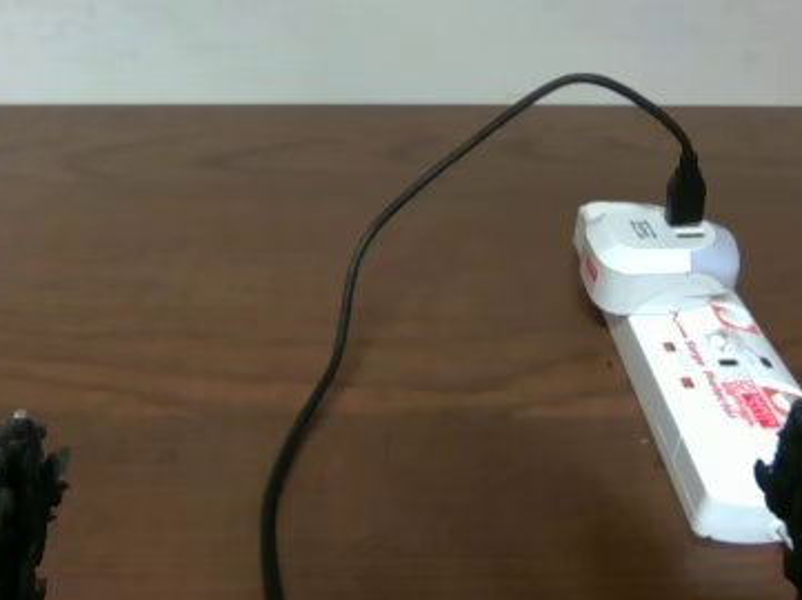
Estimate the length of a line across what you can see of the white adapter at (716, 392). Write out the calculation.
True span ≈ 15.5 cm
Edges: (634, 205), (781, 539)
Span in pixels = sqrt((781 - 634)^2 + (539 - 205)^2) = 365 px
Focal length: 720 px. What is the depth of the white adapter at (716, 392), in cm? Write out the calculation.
Depth = focal length * true span / span in pixels = 720 * 15.5 / 365 = 30.6 cm
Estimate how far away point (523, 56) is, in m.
0.595
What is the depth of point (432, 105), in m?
0.601
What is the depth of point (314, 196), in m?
0.477
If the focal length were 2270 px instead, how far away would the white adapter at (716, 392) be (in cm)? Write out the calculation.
Depth = focal length * true span / span in pixels = 2270 * 15.5 / 365 = 96.4 cm
